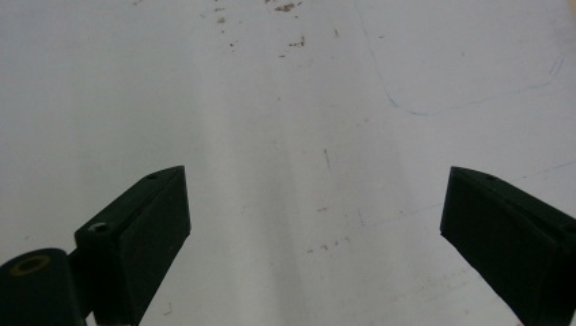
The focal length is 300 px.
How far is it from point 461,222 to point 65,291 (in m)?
0.099

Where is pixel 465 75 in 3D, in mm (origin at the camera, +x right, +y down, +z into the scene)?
(154, -75, 253)

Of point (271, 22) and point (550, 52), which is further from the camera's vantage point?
point (550, 52)

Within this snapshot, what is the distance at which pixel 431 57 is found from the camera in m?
0.253

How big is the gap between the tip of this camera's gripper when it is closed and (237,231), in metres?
0.120

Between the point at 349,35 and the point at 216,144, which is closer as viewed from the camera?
the point at 216,144

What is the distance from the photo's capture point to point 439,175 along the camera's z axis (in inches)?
9.31

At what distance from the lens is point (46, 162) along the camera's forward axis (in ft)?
0.685

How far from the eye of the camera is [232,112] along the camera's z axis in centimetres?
22.8

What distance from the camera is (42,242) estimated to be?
0.201 metres

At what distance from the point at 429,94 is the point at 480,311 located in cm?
17.4

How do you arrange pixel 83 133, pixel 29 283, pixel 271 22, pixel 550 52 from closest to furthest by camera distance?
pixel 29 283 < pixel 83 133 < pixel 271 22 < pixel 550 52

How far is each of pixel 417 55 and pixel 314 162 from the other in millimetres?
131

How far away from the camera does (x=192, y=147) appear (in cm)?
22.0

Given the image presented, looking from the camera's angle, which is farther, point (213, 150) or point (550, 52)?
point (550, 52)

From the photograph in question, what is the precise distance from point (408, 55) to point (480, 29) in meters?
0.076

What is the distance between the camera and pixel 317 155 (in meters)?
0.229

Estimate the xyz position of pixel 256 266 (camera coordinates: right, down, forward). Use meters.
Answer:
(-0.023, 0.075, 0.212)

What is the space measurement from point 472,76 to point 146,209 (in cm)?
28.0

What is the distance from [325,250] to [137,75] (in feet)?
0.637

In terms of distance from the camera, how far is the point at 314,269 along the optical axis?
0.707ft

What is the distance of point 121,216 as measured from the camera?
0.066 meters

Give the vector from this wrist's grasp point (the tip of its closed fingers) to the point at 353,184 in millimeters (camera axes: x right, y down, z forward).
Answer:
(42, 10, 116)

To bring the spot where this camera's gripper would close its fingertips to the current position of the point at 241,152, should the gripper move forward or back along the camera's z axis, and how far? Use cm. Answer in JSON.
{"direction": "forward", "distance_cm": 11.1}

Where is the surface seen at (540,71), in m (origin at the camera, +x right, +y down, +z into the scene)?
(0.225, -0.082, 0.262)

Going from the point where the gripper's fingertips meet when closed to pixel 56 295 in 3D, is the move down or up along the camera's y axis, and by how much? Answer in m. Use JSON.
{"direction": "down", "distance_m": 0.017}

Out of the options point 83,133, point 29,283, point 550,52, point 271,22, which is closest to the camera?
point 29,283
